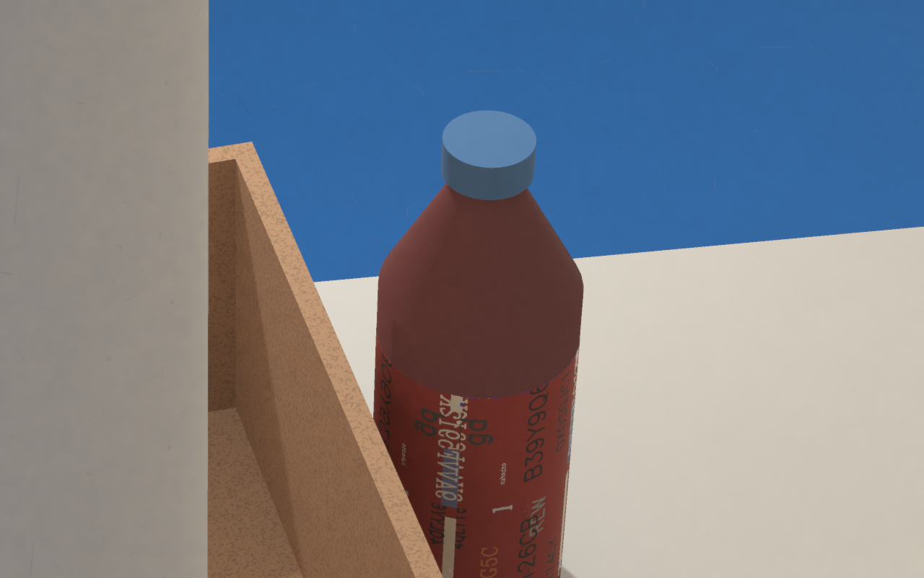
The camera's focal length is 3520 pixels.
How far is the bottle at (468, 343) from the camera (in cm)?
116.8
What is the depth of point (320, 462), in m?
1.18
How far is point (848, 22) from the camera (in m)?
2.62
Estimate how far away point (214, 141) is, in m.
2.48
